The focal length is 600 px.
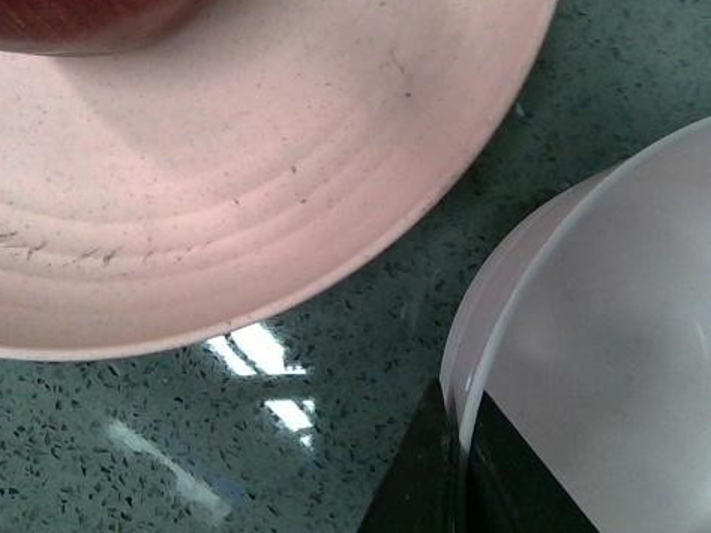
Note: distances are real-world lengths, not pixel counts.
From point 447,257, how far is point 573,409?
0.162 feet

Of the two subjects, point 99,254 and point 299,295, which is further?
point 99,254

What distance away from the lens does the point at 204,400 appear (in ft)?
0.505

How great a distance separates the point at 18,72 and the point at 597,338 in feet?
0.511

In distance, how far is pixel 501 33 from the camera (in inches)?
5.17

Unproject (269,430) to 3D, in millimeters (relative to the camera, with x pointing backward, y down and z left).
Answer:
(-153, 42, 22)

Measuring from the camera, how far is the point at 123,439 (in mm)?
154

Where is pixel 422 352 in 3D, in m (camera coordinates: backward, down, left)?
(-0.151, 0.022, -0.017)

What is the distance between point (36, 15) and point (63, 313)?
6.5 centimetres

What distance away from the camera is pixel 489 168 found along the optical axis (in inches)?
5.97

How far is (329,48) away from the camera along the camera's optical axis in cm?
14.6

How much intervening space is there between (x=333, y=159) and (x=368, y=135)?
0.010 m

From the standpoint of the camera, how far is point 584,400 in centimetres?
14.7

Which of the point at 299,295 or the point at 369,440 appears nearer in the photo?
the point at 299,295

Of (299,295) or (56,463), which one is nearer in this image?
(299,295)

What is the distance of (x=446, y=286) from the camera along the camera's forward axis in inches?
5.93

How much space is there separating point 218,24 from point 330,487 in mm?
119

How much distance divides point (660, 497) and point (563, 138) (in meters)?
0.094

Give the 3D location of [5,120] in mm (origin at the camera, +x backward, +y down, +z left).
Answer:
(-149, -35, 85)

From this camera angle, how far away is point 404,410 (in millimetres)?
152

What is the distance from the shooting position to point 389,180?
136 millimetres
